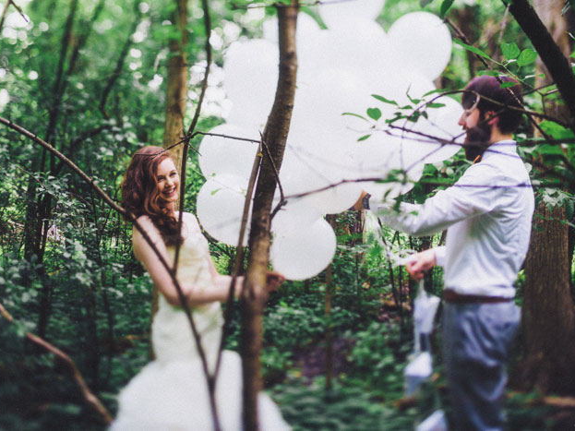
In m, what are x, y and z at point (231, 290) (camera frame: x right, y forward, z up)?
(-0.19, 1.42, -0.25)

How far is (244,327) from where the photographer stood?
138cm

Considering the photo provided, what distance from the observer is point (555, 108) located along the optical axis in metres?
3.01

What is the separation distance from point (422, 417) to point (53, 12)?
801cm

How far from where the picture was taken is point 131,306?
2320 millimetres

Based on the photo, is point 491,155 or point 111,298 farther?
point 111,298

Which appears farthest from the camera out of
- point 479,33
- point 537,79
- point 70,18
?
point 479,33

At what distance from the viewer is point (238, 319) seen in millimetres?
2243

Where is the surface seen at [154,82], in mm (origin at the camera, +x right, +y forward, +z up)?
(-1826, 5795, 1823)

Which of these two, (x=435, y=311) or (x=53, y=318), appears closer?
(x=435, y=311)

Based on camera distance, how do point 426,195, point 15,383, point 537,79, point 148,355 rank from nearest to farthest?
point 15,383, point 148,355, point 426,195, point 537,79

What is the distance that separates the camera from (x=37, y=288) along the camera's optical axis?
7.14 feet

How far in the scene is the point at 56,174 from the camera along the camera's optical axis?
3.43 metres

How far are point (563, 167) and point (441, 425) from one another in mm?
1048

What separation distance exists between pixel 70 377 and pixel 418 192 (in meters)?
1.68

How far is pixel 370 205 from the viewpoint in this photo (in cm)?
178

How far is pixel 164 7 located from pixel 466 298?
6776mm

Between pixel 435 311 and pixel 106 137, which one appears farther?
pixel 106 137

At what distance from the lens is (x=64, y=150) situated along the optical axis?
4.60 metres

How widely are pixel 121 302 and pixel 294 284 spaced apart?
97 centimetres

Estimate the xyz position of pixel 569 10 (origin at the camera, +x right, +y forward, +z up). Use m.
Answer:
(2.19, 3.36, 1.60)

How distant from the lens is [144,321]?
2195mm

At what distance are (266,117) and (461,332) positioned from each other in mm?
1202
